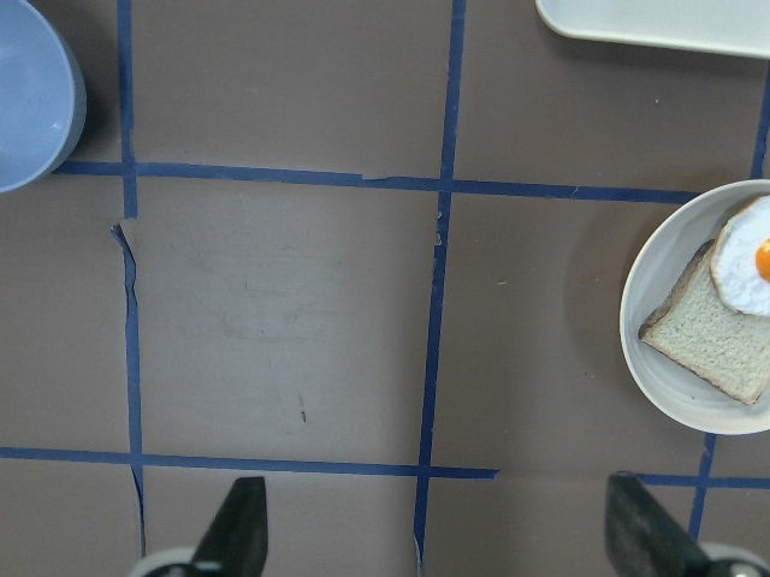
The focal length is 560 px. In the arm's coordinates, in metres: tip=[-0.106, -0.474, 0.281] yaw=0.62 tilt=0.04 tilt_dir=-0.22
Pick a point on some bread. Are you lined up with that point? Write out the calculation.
Bread: at (720, 343)
Spot straight below the gripper: (397, 312)
Error right in the picture ≈ 0.252 m
Error up in the picture ≈ -0.027 m
Picture right, in the arm's axes = (cos(yaw), sin(yaw)) = (cos(0.62), sin(0.62)) = (0.814, 0.581)
Picture up, in the arm's axes = (-sin(yaw), cos(yaw)) = (-0.581, 0.814)
Move = error right · picture right + error up · picture up = 0.252 · (0.814, 0.581) + (-0.027) · (-0.581, 0.814) = (0.221, 0.124) m
Goal = tip + move = (-0.106, -0.474) + (0.221, 0.124) = (0.115, -0.350) m
Length of the move = √(0.221² + 0.124²) = 0.253 m
Lined up (within 0.02 m)? 0.253 ≥ 0.02, so no
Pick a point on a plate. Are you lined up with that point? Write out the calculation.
Plate: at (682, 396)
Spot straight below the gripper: (397, 312)
Error right in the picture ≈ 0.232 m
Error up in the picture ≈ -0.073 m
Picture right, in the arm's axes = (cos(yaw), sin(yaw)) = (cos(0.62), sin(0.62)) = (0.814, 0.581)
Picture up, in the arm's axes = (-sin(yaw), cos(yaw)) = (-0.581, 0.814)
Move = error right · picture right + error up · picture up = 0.232 · (0.814, 0.581) + (-0.073) · (-0.581, 0.814) = (0.231, 0.075) m
Goal = tip + move = (-0.106, -0.474) + (0.231, 0.075) = (0.125, -0.399) m
Length of the move = √(0.231² + 0.075²) = 0.243 m
Lined up (within 0.02 m)? 0.243 ≥ 0.02, so no
